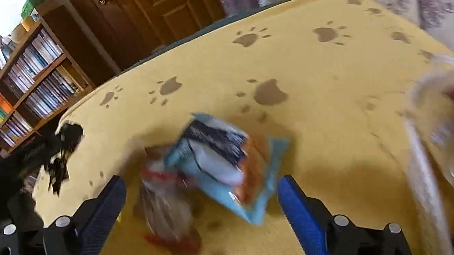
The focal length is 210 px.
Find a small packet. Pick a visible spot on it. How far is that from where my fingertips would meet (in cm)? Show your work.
Where the fingertips would meet: pixel (201, 179), depth ~ 12.9 cm
Small packet: pixel (235, 166), depth ~ 15.9 cm
Ahead = object depth - fingertip depth = 15.9 - 12.9 = 3.0 cm
Right of the fingertips ~ 2.6 cm
Down from the fingertips ~ -0.2 cm
Total distance = sqrt(ahead**2 + right**2 + down**2) = sqrt(3.0**2 + 2.6**2 + (-0.2)**2) = 4.0 cm
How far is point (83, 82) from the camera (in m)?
1.128
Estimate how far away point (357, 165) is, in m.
0.136
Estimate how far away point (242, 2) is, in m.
0.731
